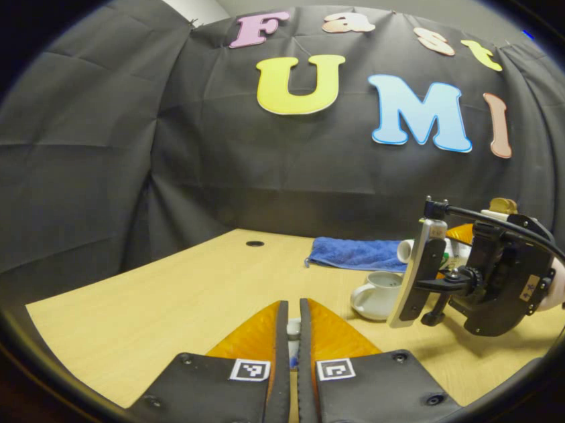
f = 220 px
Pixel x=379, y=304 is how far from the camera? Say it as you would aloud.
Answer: twenty-eight centimetres
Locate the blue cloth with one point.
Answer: x=356, y=254
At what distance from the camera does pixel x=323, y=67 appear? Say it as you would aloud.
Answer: sixty-seven centimetres
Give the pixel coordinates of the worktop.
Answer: x=155, y=298
